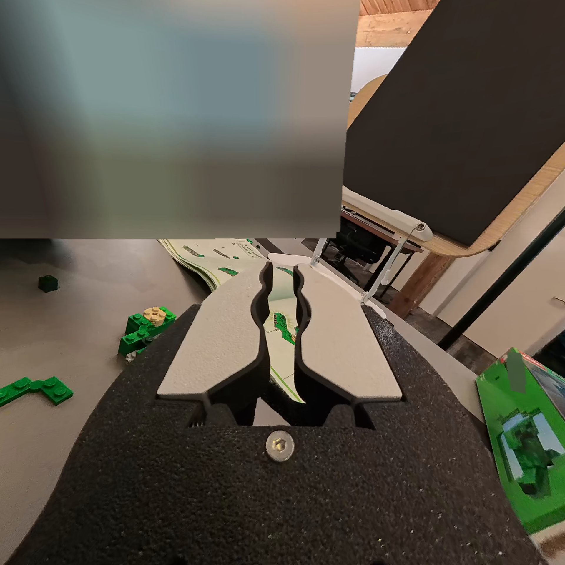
I'm wondering how far the loose green bricks seen at (146, 330) is from the set box seen at (526, 443). Measure in centimetres. Reply in plain English.
Answer: I get 34.2 cm.
I'm wondering how far the spot at pixel (562, 259) is from the spot at pixel (239, 346). Measure in centimetres. Reply in plain English.
Answer: I get 388.4 cm.
I'm wondering how far the spot at pixel (329, 366) is from the spot at pixel (489, 25). Measure in centimetres. Reply in plain English.
Answer: I get 56.7 cm.
I'm wondering how far the spot at pixel (421, 348) is from the spot at pixel (284, 413). Measure in centimetres. Reply in plain English.
Answer: I get 32.3 cm.
From the camera, how far is the set box seen at (526, 443)? Measure in centimetres. Reply in plain English.
Answer: Roughly 21.5 cm.
Tell me how far into the scene the loose green bricks seen at (146, 330) sits, measured from the camera. Measure in centimetres. Reply in plain English.
Answer: It's roughly 17.5 cm from the lens.
Camera-to-spot at pixel (284, 413) range? Measure in centimetres. Reply in plain English.
Answer: Maybe 18.2 cm.
